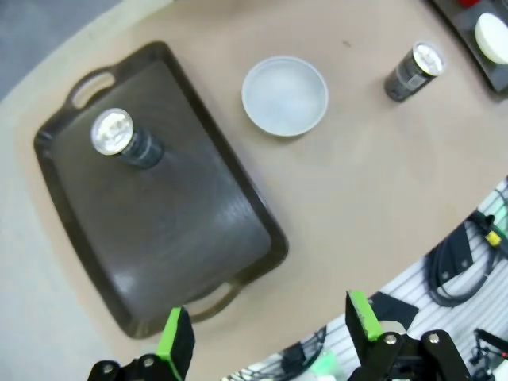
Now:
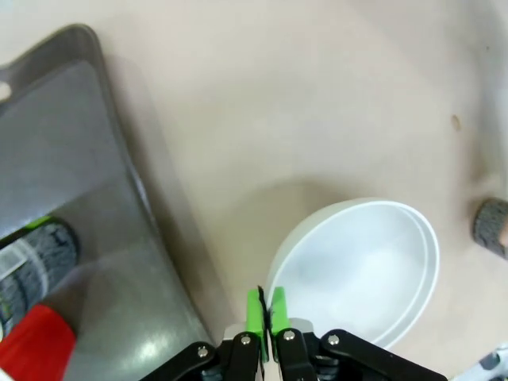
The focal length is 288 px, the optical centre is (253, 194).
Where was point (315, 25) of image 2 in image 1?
[259, 24]
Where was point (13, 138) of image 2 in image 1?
[116, 103]
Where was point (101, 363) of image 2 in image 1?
[173, 243]
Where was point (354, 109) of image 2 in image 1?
[287, 52]
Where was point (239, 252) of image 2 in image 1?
[251, 127]
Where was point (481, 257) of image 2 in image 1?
[409, 113]
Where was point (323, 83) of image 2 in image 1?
[269, 46]
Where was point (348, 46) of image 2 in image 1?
[276, 29]
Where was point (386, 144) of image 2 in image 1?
[309, 63]
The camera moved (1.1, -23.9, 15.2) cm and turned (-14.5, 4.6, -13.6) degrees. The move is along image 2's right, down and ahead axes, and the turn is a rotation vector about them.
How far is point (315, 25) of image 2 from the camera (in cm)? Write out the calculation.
Match in image 1: (259, 24)
Lens distortion: too large to triangulate
Estimated depth ≈ 17.9 cm
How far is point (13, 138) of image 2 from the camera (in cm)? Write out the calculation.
Match in image 1: (116, 103)
Lens distortion: too large to triangulate
Estimated depth ≈ 18.0 cm
